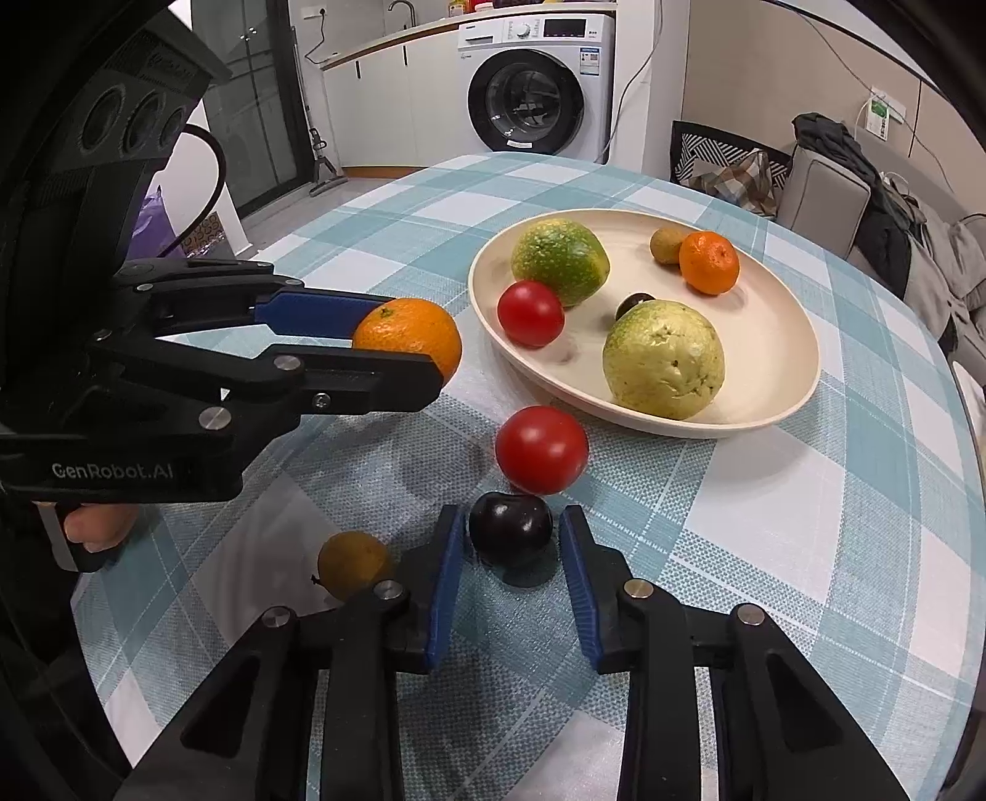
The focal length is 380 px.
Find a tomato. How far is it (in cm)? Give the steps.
Pixel: (542, 446)
Opposite edges: (510, 417), (574, 481)
Size in the image = sqrt((574 - 510)^2 + (481 - 417)^2) = 91 px
True size ≈ 3.0 cm
Depth = focal length * true size / size in the image = 380 * 3.0 / 91 = 12.5 cm
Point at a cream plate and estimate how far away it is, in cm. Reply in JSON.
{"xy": [761, 323], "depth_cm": 19.1}
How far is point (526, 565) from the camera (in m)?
0.12
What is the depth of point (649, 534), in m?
0.13
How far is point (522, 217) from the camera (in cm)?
28.9
